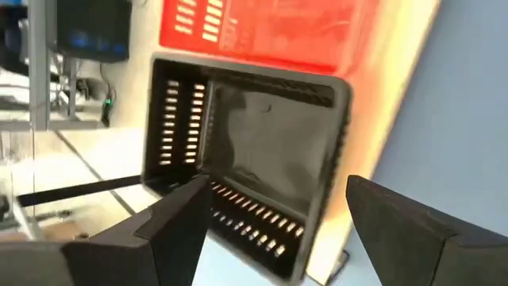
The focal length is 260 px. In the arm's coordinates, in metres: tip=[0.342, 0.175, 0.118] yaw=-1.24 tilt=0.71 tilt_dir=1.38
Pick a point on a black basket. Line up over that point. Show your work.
Black basket: pixel (248, 121)
Where the gripper would land: (320, 178)
Gap right in the image ≈ -0.094 m
Gap up in the image ≈ 0.038 m
Image right, in the arm's axes = (cos(yaw), sin(yaw)) = (cos(-1.24), sin(-1.24)) = (0.325, -0.946)
Image up, in the arm's axes = (-sin(yaw), cos(yaw)) = (0.946, 0.325)
Move = gap right × image right + gap up × image up = -0.094 × (0.325, -0.946) + 0.038 × (0.946, 0.325) = (0.005, 0.101) m
Goal = tip + move = (0.342, 0.175) + (0.005, 0.101) = (0.347, 0.276) m
Distance to move = √(0.005² + 0.101²) = 0.101 m
Lined up already (within 0.02 m)? 0.101 ≥ 0.02, so no
